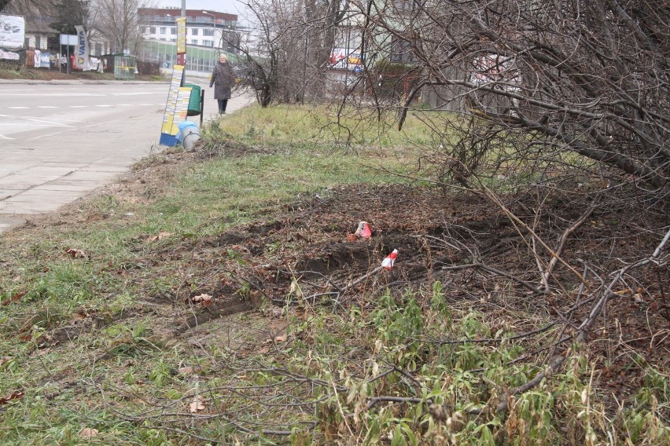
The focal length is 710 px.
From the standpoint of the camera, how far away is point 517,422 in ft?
9.25

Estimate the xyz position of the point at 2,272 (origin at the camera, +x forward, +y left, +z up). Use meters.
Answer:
(5.44, 2.53, -0.37)

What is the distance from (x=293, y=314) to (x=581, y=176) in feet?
11.2

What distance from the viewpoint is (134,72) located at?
7356 centimetres

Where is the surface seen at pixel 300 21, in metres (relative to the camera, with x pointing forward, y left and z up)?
(7.46, 0.36, 2.11)

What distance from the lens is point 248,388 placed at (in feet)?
10.9

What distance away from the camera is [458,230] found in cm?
644

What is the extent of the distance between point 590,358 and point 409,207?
13.0ft

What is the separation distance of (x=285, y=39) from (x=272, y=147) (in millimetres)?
5478

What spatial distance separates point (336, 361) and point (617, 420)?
1336mm

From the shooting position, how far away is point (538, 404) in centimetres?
298

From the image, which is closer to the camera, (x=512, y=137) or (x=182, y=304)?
(x=182, y=304)

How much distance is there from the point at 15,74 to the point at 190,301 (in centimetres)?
4498

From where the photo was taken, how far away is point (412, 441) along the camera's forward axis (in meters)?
2.70

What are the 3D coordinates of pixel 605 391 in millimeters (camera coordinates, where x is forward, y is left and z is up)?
(3359, -1274, -793)

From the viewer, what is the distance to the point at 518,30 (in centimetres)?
544

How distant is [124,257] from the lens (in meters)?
5.78

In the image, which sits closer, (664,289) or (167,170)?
(664,289)

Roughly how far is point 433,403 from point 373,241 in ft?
11.3

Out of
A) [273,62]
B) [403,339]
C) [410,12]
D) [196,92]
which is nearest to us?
[403,339]

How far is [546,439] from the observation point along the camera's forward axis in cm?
284

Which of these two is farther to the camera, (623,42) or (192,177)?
(192,177)

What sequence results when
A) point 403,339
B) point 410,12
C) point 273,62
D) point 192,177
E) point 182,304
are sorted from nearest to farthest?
point 403,339
point 182,304
point 410,12
point 192,177
point 273,62
